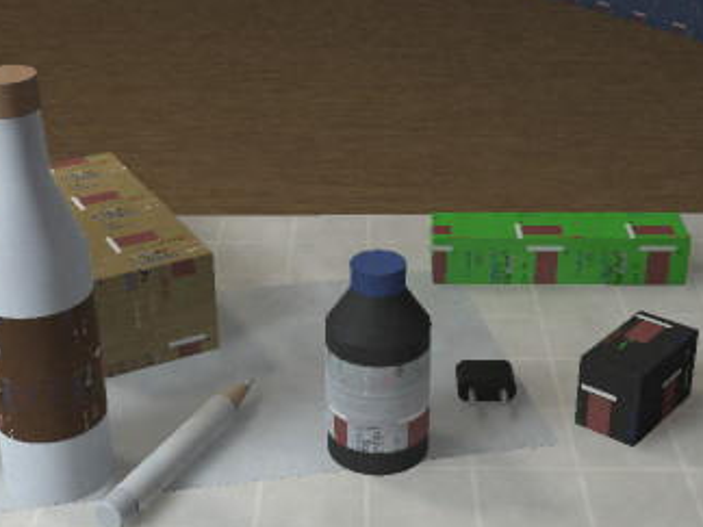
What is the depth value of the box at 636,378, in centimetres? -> 67.9 cm
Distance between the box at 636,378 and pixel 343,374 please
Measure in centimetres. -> 16.3 cm
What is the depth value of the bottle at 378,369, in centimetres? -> 64.5 cm
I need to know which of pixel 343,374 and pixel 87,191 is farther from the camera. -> pixel 87,191
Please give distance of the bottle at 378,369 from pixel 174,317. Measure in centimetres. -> 18.2 cm
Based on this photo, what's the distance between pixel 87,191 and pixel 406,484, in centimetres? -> 33.4 cm
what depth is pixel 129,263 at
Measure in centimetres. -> 75.5 cm
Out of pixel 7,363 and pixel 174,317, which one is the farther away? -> pixel 174,317
